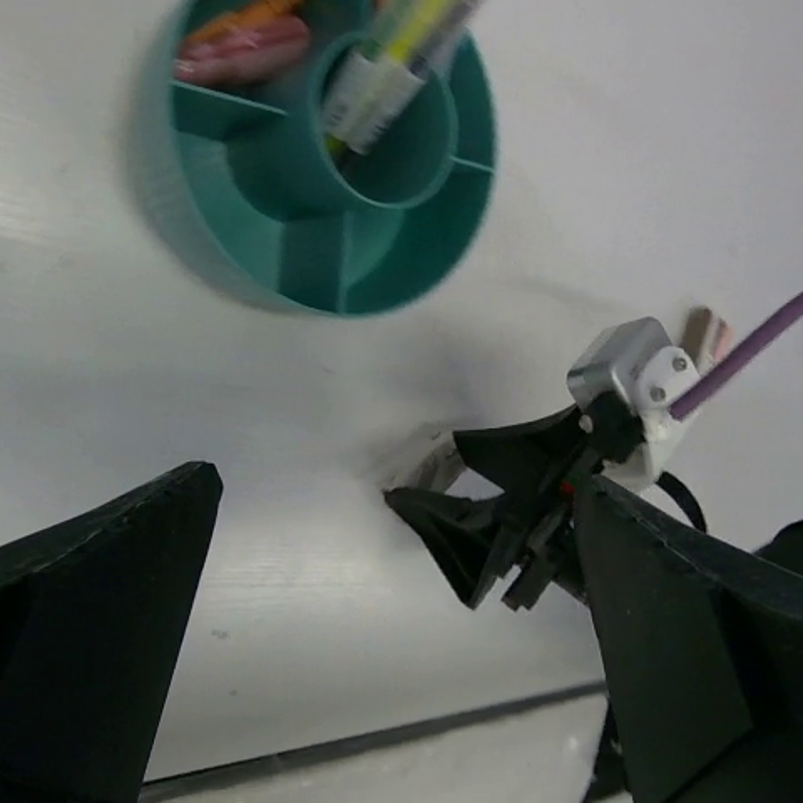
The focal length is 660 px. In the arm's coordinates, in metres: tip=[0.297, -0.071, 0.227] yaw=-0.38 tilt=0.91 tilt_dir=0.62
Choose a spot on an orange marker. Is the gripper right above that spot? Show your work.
Orange marker: at (223, 24)
Spot straight below the gripper: (158, 381)
Error right in the image ~ 0.016 m
Error up in the image ~ 0.149 m
Image right, in the arm's axes = (cos(yaw), sin(yaw)) = (cos(-0.38), sin(-0.38)) = (0.929, -0.371)
Image up, in the arm's axes = (-sin(yaw), cos(yaw)) = (0.371, 0.929)
Move = error right * image right + error up * image up = 0.016 * (0.929, -0.371) + 0.149 * (0.371, 0.929) = (0.070, 0.132) m
Goal = tip + move = (0.297, -0.071) + (0.070, 0.132) = (0.367, 0.061) m
Distance to move = sqrt(0.070**2 + 0.132**2) = 0.149 m
Lined up (within 0.02 m)? 0.149 >= 0.02, so no
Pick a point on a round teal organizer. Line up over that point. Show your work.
Round teal organizer: at (342, 260)
Spot straight below the gripper: (158, 381)
Error right in the image ~ 0.054 m
Error up in the image ~ 0.057 m
Image right, in the arm's axes = (cos(yaw), sin(yaw)) = (cos(-0.38), sin(-0.38)) = (0.929, -0.371)
Image up, in the arm's axes = (-sin(yaw), cos(yaw)) = (0.371, 0.929)
Move = error right * image right + error up * image up = 0.054 * (0.929, -0.371) + 0.057 * (0.371, 0.929) = (0.071, 0.033) m
Goal = tip + move = (0.297, -0.071) + (0.071, 0.033) = (0.368, -0.038) m
Distance to move = sqrt(0.071**2 + 0.033**2) = 0.078 m
Lined up before moving (within 0.02 m)? 0.078 >= 0.02, so no
